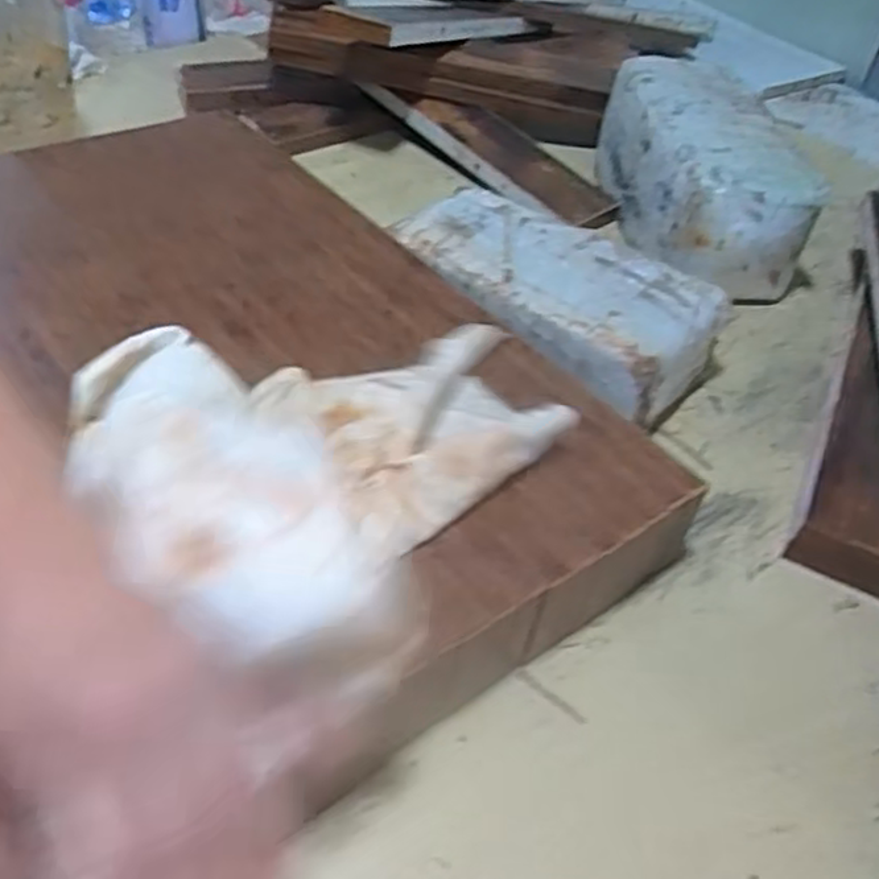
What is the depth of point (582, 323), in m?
0.53
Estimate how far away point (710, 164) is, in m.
0.63
